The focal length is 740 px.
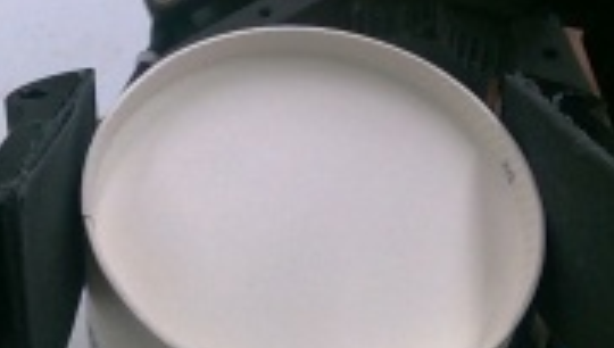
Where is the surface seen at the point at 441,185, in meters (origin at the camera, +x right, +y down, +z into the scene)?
(0.017, 0.001, 0.096)

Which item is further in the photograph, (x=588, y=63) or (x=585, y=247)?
(x=588, y=63)

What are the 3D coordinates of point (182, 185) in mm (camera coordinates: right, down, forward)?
(-16, 1, 91)

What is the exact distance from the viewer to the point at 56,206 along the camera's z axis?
8.4cm

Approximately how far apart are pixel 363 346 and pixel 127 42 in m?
0.333

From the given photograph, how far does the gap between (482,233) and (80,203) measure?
1.97 inches

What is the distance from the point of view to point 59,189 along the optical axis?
0.085 meters

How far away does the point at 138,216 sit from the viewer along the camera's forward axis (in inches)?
3.46

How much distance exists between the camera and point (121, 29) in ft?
1.299

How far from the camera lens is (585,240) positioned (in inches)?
3.49

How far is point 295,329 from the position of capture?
0.276ft

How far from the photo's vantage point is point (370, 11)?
0.558 ft

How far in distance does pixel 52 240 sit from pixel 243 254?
2.2cm

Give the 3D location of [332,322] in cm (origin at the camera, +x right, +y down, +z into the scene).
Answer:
(0.3, 1.6, 8.5)

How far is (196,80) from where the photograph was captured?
0.098m

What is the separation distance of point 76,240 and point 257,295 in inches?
0.96

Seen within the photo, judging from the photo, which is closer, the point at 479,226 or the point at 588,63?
the point at 479,226

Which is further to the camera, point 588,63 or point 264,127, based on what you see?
point 588,63

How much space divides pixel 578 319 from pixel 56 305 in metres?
0.061

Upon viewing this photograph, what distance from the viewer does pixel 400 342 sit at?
8.5 cm
